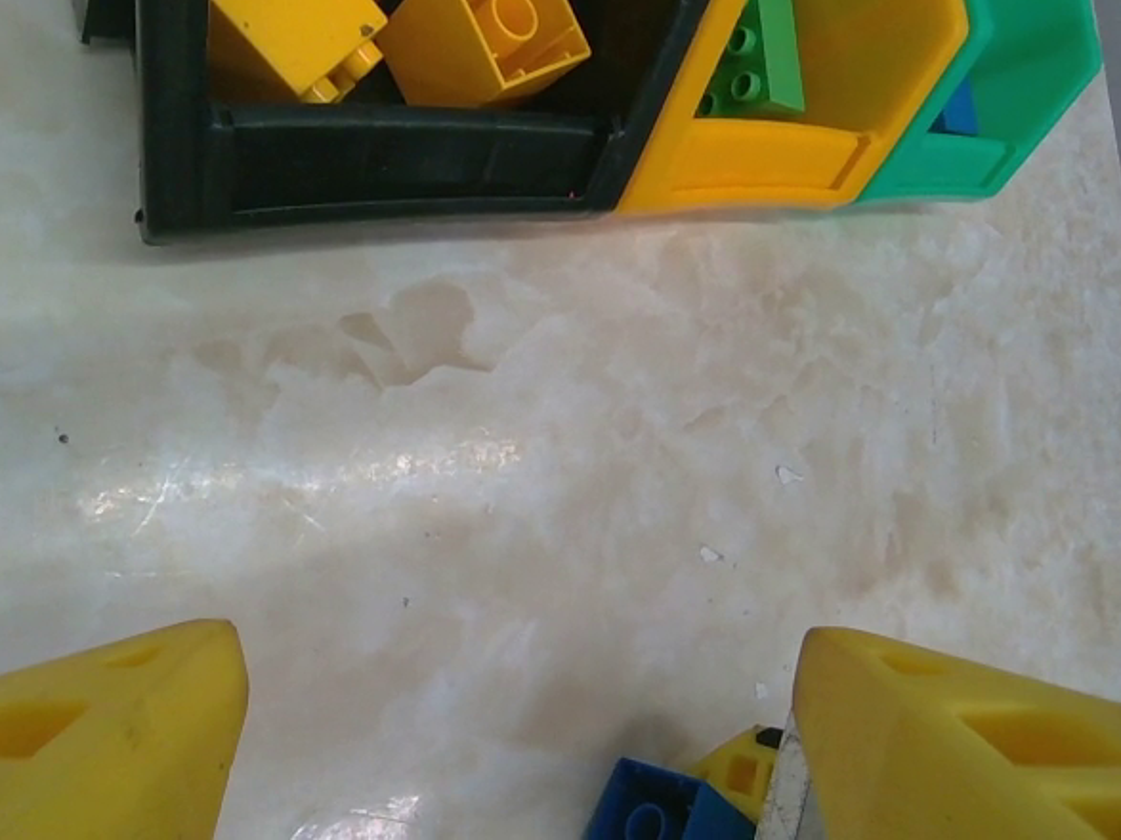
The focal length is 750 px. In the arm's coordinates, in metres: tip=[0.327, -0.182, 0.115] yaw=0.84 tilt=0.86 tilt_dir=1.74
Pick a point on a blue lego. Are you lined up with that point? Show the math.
Blue lego: at (652, 806)
Spot straight below the gripper: (264, 596)
Gap right in the picture ≈ 0.107 m
Gap up in the picture ≈ -0.061 m
Picture right, in the arm's axes = (cos(yaw), sin(yaw)) = (cos(0.84), sin(0.84)) = (0.667, 0.745)
Picture up, in the arm's axes = (-sin(yaw), cos(yaw)) = (-0.745, 0.667)
Move = gap right · picture right + gap up · picture up = 0.107 · (0.667, 0.745) + (-0.061) · (-0.745, 0.667) = (0.117, 0.039) m
Goal = tip + move = (0.327, -0.182) + (0.117, 0.039) = (0.444, -0.143) m
Length of the move = √(0.117² + 0.039²) = 0.123 m
Lined up (within 0.02 m)? 0.123 ≥ 0.02, so no
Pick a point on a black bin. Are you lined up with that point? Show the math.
Black bin: at (392, 163)
Spot straight below the gripper: (264, 596)
Gap right in the picture ≈ 0.008 m
Gap up in the picture ≈ 0.093 m
Picture right, in the arm's axes = (cos(yaw), sin(yaw)) = (cos(0.84), sin(0.84)) = (0.667, 0.745)
Picture up, in the arm's axes = (-sin(yaw), cos(yaw)) = (-0.745, 0.667)
Move = gap right · picture right + gap up · picture up = 0.008 · (0.667, 0.745) + 0.093 · (-0.745, 0.667) = (-0.064, 0.068) m
Goal = tip + move = (0.327, -0.182) + (-0.064, 0.068) = (0.263, -0.114) m
Length of the move = √((-0.064)² + 0.068²) = 0.093 m
Lined up (within 0.02 m)? 0.093 ≥ 0.02, so no
